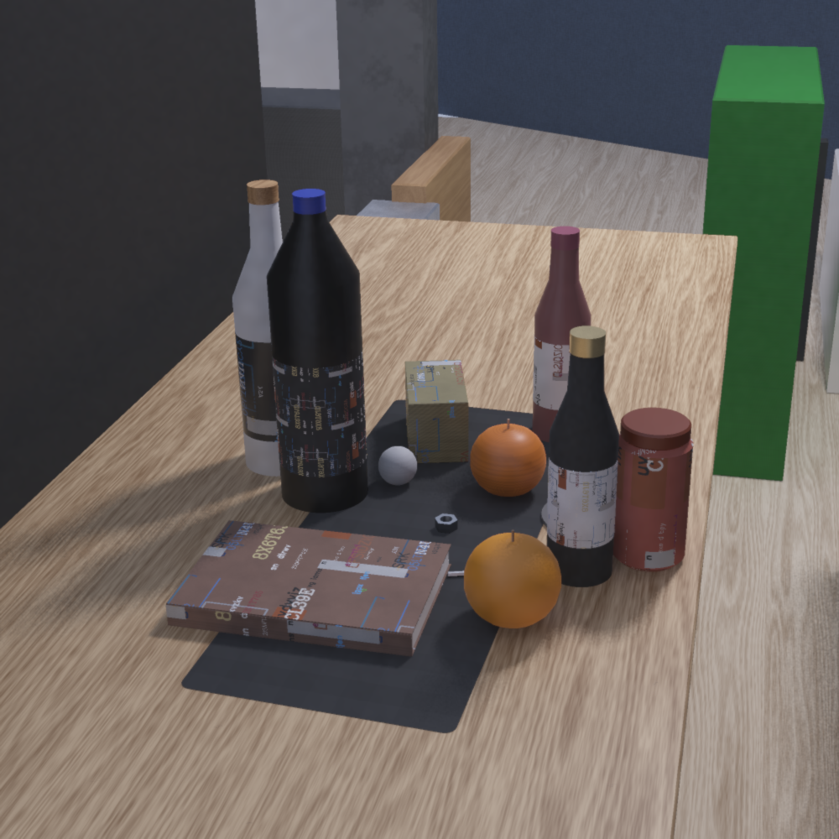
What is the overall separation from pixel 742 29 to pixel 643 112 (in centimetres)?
52.4

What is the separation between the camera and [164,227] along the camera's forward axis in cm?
189.2

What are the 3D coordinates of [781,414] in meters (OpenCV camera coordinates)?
(0.703, -0.011, 2.566)

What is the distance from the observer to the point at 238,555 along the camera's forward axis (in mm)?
1191

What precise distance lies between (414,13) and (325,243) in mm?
1757

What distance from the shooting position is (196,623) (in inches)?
44.17

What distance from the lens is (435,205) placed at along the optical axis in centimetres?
269.9

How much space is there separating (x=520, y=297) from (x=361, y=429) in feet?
2.066

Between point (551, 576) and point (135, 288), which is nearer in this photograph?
point (551, 576)

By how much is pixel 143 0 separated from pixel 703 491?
100.8 centimetres

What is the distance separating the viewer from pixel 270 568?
1.170m

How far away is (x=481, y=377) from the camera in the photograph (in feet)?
5.277

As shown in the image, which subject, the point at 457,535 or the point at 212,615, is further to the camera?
the point at 457,535

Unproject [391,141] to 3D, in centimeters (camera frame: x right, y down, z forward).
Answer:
(-6.3, -62.1, 295.1)

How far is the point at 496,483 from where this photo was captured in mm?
1298

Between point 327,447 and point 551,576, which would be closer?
point 551,576

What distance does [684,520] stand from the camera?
1.181 meters
